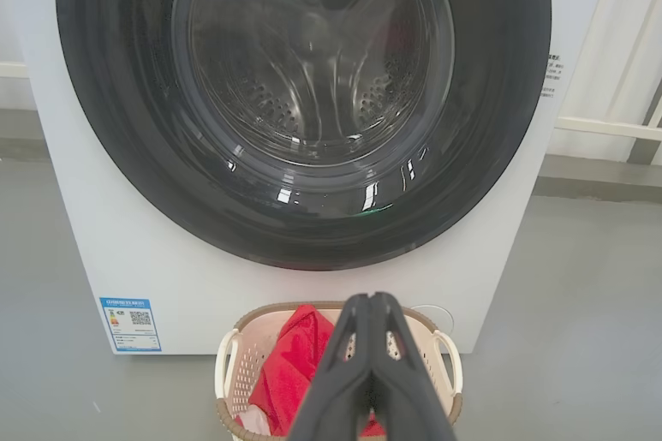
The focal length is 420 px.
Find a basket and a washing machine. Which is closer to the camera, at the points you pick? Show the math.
Basket: pixel (250, 339), depth ≈ 56.1 cm
Washing machine: pixel (299, 86), depth ≈ 48.0 cm
Compare the depths: 48.0 < 56.1
Closer to the camera: washing machine
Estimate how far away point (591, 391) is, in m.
0.678
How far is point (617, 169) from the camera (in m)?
1.579
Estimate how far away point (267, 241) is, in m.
0.508
